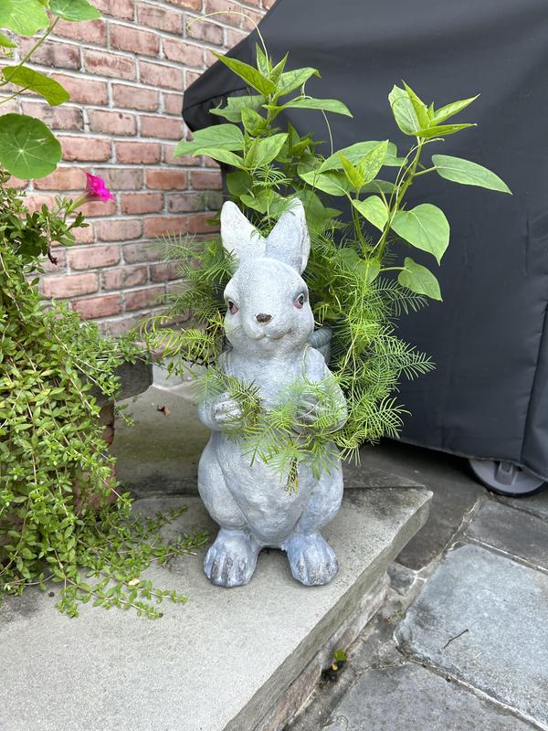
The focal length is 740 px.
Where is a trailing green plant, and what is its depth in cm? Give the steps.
Location: (336, 252)
Endpoints: (314, 464), (318, 73)
Apparent size = sqrt((318 - 314)**2 + (464 - 73)**2) = 391 px
Actual size ~ 48.3 cm
Distance = focal length * actual size / apparent size = 740 * 48.3 / 391 = 91.4 cm
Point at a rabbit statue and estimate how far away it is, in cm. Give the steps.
Location: (269, 369)
Endpoints: (250, 577), (291, 202)
Apparent size = sqrt((291 - 250)**2 + (577 - 202)**2) = 377 px
Actual size ~ 43.7 cm
Distance = focal length * actual size / apparent size = 740 * 43.7 / 377 = 85.8 cm
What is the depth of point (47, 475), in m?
0.843
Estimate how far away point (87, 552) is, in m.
0.922
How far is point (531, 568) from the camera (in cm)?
117.1
